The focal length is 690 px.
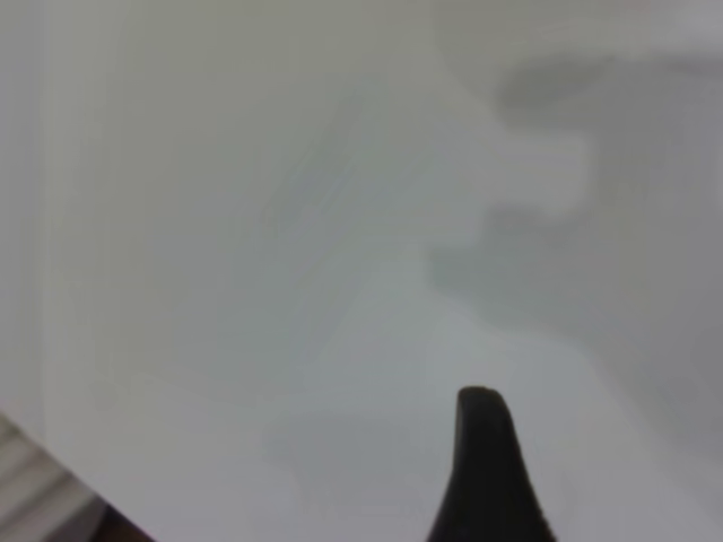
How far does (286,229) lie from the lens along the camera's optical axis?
367 millimetres

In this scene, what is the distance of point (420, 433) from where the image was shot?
0.374 m

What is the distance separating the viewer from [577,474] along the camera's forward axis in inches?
13.82

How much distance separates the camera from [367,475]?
0.392 m

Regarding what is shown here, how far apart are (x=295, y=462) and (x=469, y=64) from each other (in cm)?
24.1

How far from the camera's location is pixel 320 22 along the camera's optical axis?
0.333 meters

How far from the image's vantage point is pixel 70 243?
0.416 m

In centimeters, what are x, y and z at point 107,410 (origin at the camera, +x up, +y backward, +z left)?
(-8.4, -44.3, 16.6)

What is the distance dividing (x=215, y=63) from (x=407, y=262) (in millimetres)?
141

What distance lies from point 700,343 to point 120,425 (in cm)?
33.9

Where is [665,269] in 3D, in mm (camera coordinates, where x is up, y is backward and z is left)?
(4, -311, -132)

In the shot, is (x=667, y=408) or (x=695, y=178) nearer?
(x=695, y=178)

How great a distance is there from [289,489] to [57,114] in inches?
10.01

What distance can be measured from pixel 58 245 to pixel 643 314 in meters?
0.330

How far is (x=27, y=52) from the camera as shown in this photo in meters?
0.390

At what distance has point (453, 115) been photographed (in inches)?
12.75

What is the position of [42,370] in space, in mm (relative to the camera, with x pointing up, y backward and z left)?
(-59, -452, 211)

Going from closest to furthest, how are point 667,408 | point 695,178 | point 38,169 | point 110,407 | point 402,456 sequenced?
point 695,178, point 667,408, point 402,456, point 38,169, point 110,407

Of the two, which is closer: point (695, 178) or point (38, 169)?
point (695, 178)

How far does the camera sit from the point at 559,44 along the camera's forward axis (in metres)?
0.301

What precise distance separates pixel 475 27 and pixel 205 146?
0.153 m

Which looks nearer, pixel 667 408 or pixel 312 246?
pixel 667 408

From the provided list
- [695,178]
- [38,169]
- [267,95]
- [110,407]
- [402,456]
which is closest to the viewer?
[695,178]
